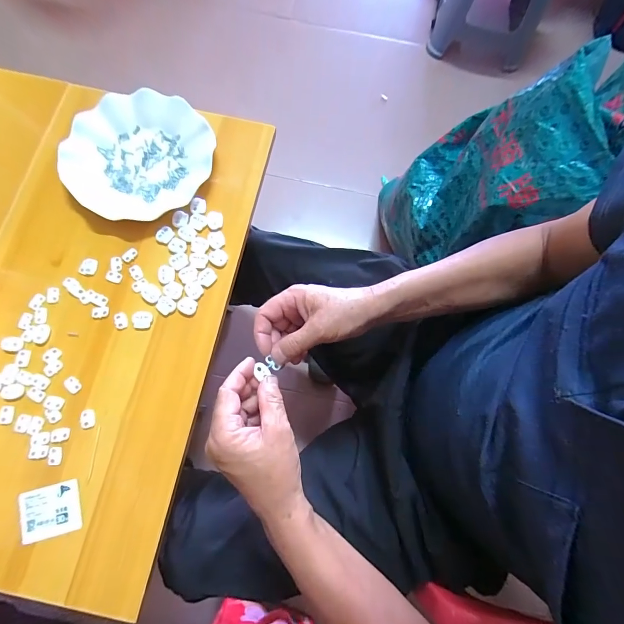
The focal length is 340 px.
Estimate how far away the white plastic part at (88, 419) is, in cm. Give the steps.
Endpoints: (87, 409), (87, 429)
Actual size ≈ 2.3 cm
Size in the image = 429 - 409 = 20 px
Depth = focal length * actual size / size in the image = 340 * 2.3 / 20 = 39.1 cm
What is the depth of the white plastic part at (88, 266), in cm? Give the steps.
Endpoints: (79, 267), (97, 267)
Actual size ≈ 2.3 cm
Size in the image = 97 - 79 = 18 px
Depth = focal length * actual size / size in the image = 340 * 2.3 / 18 = 43.4 cm
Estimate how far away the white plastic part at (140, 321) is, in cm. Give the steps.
Endpoints: (131, 320), (152, 320)
Actual size ≈ 2.6 cm
Size in the image = 152 - 131 = 21 px
Depth = focal length * actual size / size in the image = 340 * 2.6 / 21 = 42.1 cm
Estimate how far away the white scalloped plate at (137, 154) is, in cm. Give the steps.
Endpoints: (57, 148), (215, 148)
Actual size ≈ 20.5 cm
Size in the image = 215 - 57 = 158 px
Depth = focal length * actual size / size in the image = 340 * 20.5 / 158 = 44.1 cm
